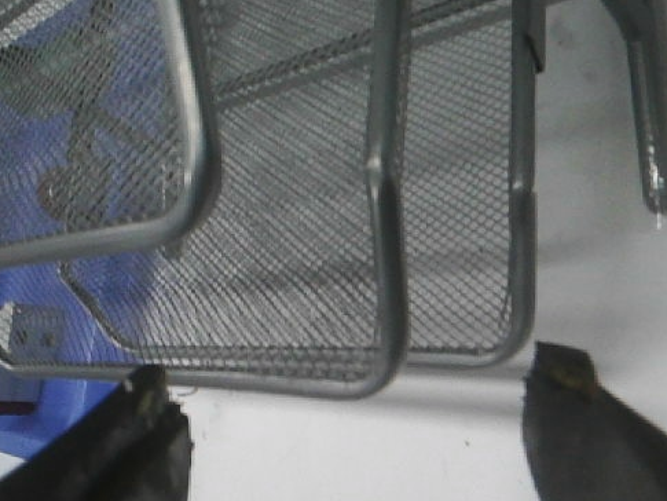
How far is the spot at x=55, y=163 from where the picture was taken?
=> The depth is 17.8 cm.
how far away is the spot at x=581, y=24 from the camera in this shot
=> It's about 26.0 cm away.
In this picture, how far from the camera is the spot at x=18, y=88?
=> Somewhere near 21.0 cm.
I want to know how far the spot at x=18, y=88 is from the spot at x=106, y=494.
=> ~16.5 cm
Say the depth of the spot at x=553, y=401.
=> 9.6 cm.
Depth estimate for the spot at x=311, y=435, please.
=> 30.8 cm from the camera.
